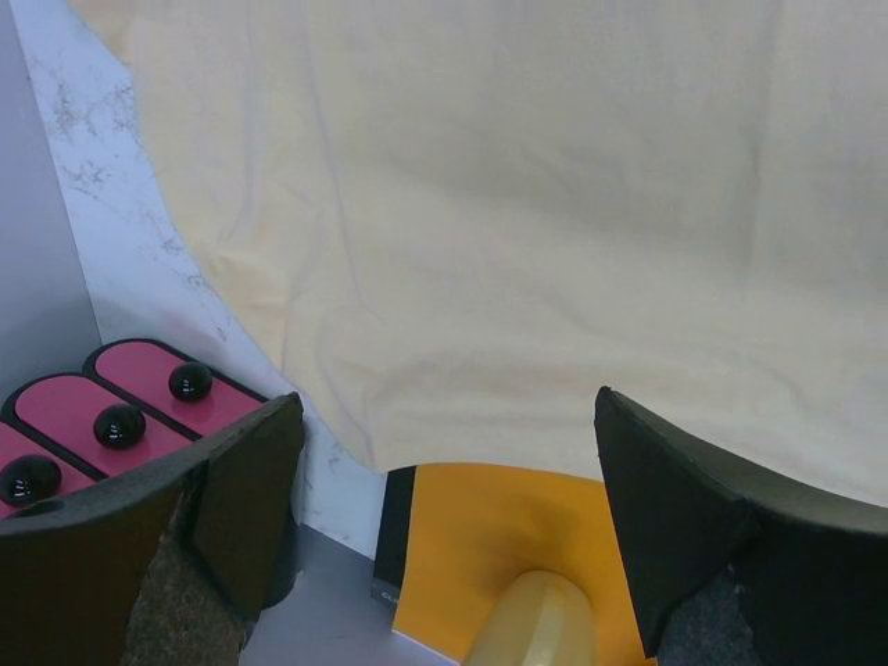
How far do the fingertips need to slide left or right to match up with the orange sheet at (x=500, y=541) in inches? Answer in JSON. Positive means right.
Answer: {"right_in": 1.4}
The orange sheet at (x=500, y=541): how far in front of the fingers, along the direction the hand points in inches? Answer in JSON.
Answer: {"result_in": 2.0}
